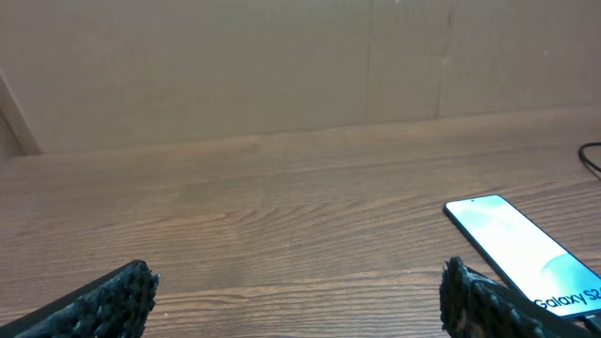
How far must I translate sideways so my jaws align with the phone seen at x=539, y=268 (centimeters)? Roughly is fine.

22 cm right

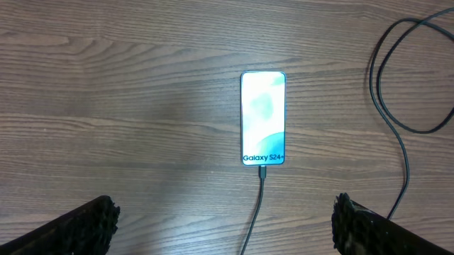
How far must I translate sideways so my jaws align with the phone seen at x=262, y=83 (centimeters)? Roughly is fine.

6 cm right

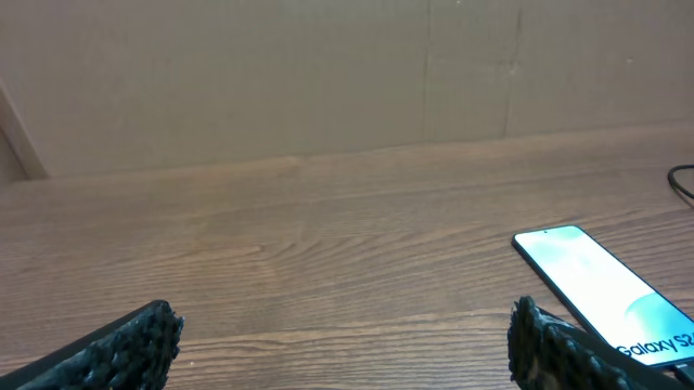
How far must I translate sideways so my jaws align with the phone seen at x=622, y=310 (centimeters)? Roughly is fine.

22 cm right

